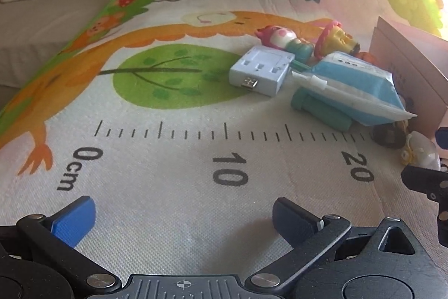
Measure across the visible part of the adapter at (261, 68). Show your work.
Physical span ≈ 5.1 cm
Edge pixels: (236, 61), (286, 76)
Span in pixels = √((286 − 236)² + (76 − 61)²) = 52 px
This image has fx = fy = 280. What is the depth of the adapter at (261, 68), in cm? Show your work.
Depth = focal length × physical span / span in pixels = 280 × 5.1 / 52 = 27.5 cm
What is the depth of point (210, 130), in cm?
21.7
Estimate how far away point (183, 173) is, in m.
0.183
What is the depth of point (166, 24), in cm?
41.7
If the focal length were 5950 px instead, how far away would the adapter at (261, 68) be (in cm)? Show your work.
Depth = focal length × physical span / span in pixels = 5950 × 5.1 / 52 = 583.6 cm
